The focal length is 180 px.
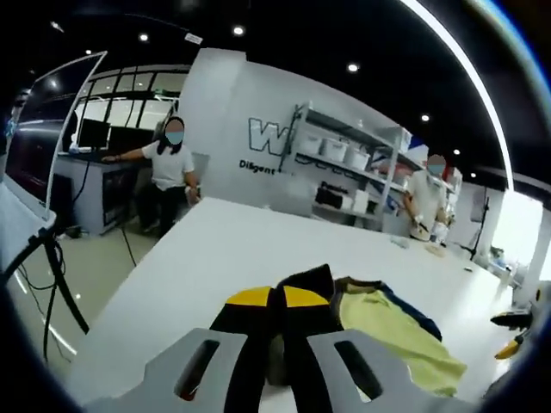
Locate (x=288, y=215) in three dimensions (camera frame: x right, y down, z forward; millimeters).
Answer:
(53, 52, 1018)

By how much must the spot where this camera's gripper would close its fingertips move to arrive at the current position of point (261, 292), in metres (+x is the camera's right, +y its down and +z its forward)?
(-0.008, -0.001, -0.028)

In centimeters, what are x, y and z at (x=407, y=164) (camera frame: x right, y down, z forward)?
(235.1, -75.8, 269.0)

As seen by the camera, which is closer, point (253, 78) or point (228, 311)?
point (228, 311)

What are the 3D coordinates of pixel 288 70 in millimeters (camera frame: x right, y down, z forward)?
(147, -2114, 2266)

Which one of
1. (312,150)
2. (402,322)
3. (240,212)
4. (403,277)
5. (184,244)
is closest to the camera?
(402,322)

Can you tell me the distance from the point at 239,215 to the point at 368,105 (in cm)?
317.7

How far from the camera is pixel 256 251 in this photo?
1.680 ft

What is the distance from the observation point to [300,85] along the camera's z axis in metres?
2.366

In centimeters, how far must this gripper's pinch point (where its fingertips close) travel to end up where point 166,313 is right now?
22.3

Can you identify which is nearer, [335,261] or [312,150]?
[335,261]

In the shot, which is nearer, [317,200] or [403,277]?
[403,277]

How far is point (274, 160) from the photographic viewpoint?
2.593 meters

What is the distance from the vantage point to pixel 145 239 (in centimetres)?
149.3

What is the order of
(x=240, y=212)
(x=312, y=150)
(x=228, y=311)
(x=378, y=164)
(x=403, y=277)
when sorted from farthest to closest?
(x=378, y=164) → (x=312, y=150) → (x=240, y=212) → (x=403, y=277) → (x=228, y=311)

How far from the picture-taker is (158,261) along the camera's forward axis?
0.319 meters

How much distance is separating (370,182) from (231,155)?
2.340 metres

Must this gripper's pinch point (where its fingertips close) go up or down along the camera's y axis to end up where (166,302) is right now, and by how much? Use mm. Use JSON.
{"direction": "down", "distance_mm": 108}

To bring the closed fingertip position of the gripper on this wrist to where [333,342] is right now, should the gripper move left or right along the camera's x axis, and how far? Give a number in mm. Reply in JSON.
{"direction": "right", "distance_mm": 22}

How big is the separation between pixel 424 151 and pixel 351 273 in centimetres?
426.7

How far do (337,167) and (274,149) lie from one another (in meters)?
1.028

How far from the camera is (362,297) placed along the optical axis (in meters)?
0.361

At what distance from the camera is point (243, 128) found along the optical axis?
238.9cm

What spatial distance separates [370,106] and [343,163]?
1568 millimetres

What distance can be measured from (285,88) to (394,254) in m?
2.602

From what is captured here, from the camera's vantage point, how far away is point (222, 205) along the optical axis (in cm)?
88.4

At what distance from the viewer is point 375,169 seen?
8.127 ft
